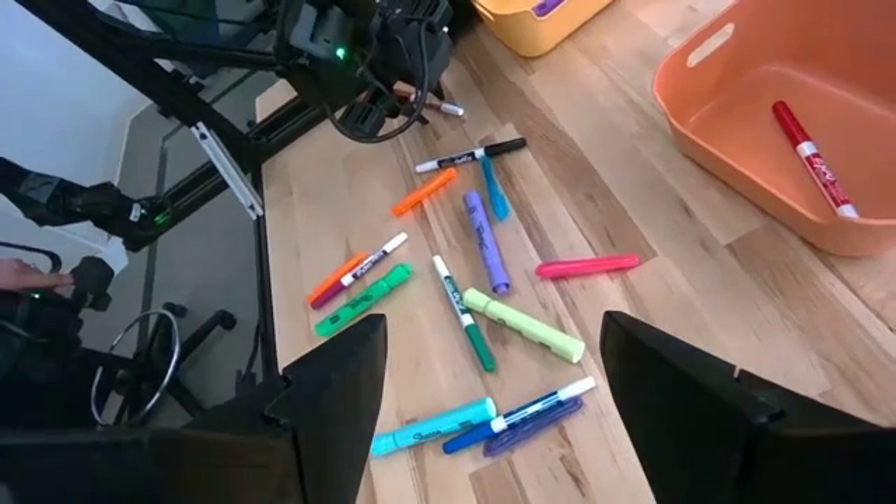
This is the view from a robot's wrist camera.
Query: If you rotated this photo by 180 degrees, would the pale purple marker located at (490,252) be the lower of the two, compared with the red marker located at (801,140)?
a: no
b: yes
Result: a
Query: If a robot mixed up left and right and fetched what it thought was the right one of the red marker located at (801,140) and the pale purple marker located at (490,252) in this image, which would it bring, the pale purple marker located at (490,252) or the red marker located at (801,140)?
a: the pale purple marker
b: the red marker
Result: a
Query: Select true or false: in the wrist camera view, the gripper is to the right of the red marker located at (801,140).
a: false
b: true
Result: a
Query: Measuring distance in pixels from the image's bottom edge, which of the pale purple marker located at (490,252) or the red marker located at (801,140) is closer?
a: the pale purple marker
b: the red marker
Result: a
